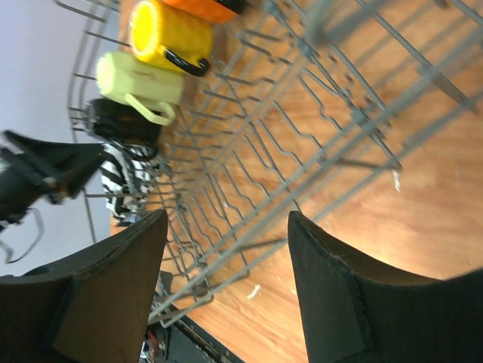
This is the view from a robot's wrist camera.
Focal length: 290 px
Prompt: Would the mug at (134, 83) be in the half of this photo touching the neighbouring image if the neighbour went on the right?
(a) no (b) yes
Response: (a) no

Prompt: If someone blew on the mug from the side facing the middle of the photo, which way would it drift in the image, left or right?
(a) left (b) right
Response: (a) left

